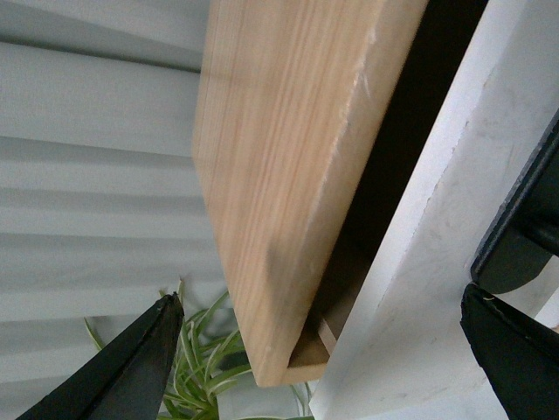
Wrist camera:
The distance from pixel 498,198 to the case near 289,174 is 63mm.
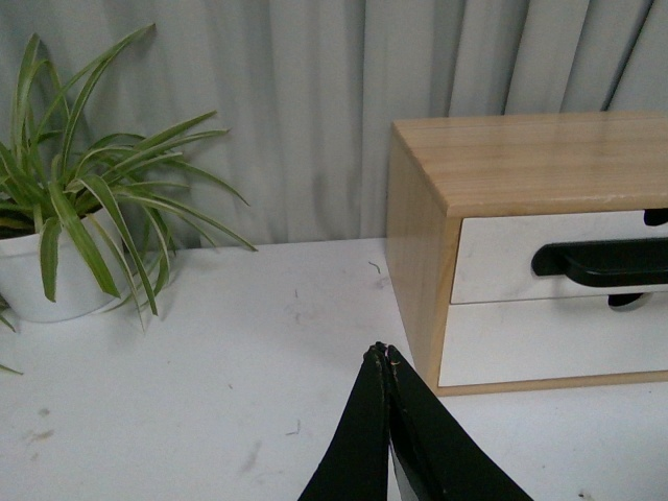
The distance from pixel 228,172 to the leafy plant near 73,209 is 220mm.
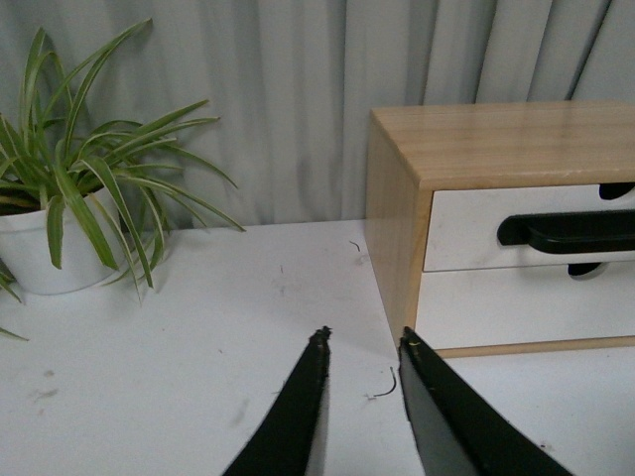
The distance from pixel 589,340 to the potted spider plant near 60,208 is 598mm.
